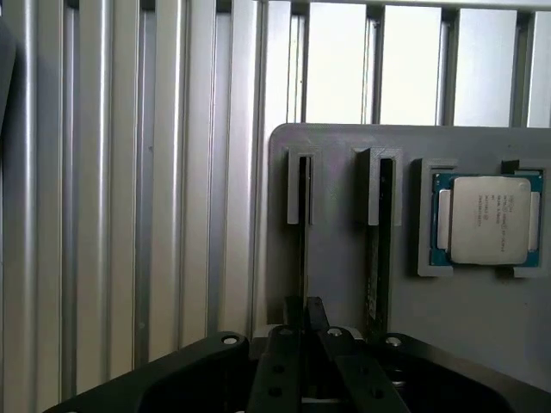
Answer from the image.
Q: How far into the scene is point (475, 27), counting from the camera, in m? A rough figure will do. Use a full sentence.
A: Point (475, 27) sits 0.18 m from the camera.
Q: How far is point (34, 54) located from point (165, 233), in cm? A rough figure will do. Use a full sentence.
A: As the crow flies, point (34, 54) to point (165, 233) is 12 cm.
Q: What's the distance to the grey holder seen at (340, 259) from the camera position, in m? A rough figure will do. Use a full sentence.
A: Along the camera's viewing axis, the grey holder seen at (340, 259) is 0.17 m out.
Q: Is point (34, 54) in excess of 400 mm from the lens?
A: No
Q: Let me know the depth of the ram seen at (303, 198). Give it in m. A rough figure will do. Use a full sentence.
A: Seen from the camera, the ram seen at (303, 198) lies at a depth of 0.15 m.
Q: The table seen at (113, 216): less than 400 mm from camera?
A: Yes
